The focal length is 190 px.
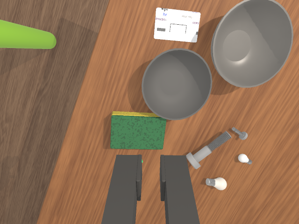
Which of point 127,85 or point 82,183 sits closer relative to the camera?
point 127,85

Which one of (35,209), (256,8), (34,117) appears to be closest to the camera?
(256,8)

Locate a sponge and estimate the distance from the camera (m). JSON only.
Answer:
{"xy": [137, 130], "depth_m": 0.387}

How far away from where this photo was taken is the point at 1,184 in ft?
4.201

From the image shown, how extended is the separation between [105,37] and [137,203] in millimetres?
390

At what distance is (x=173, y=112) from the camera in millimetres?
394

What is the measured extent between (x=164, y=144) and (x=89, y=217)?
262 mm

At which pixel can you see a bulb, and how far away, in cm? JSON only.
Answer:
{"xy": [216, 183], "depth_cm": 46.5}

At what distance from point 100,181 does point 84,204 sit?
2.98 inches

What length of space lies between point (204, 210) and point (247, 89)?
13.22 inches

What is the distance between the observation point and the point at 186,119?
0.429m

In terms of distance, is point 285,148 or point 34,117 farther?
point 34,117

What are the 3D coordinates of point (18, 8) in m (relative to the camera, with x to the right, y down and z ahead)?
(-0.680, -0.539, 1.001)

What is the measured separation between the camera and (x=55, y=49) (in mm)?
1082

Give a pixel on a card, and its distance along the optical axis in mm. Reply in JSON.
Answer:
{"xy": [176, 25], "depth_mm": 367}

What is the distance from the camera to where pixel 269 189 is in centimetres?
52.5

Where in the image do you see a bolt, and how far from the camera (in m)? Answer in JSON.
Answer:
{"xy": [207, 150], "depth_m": 0.429}

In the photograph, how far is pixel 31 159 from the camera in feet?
4.125

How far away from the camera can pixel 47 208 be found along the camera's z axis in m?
0.450

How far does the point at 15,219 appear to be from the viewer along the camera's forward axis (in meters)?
1.374

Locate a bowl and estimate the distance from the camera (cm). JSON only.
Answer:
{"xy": [176, 84], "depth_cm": 39.8}

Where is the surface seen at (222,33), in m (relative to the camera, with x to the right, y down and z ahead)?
(0.143, -0.154, 0.377)
